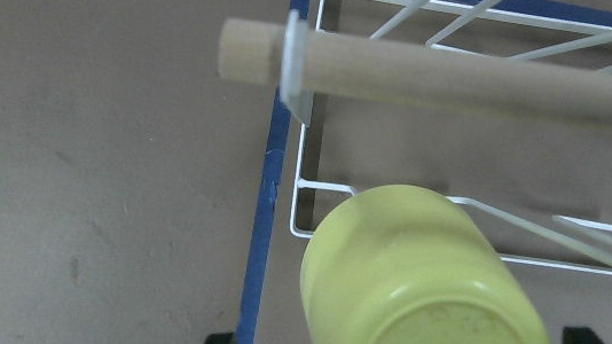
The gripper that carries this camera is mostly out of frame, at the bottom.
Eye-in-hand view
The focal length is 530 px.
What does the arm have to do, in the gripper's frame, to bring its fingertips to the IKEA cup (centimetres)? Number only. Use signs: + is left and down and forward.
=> (-0.6, -1.7, -3.2)
